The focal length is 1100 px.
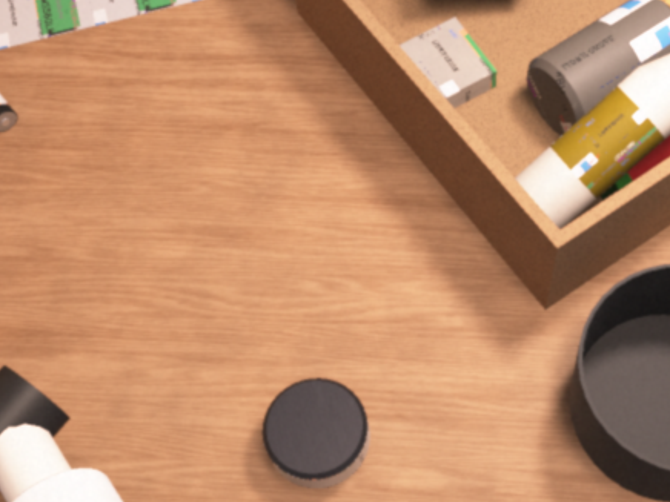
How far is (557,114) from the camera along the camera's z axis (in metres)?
0.989

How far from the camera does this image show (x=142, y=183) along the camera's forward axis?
1.042 meters

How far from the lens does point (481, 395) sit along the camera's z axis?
918mm

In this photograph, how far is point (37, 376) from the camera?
3.163 feet

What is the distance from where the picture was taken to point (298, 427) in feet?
2.901

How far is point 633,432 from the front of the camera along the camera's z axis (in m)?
0.887

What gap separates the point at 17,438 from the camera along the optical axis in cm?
68.9

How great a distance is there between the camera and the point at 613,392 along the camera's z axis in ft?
2.964
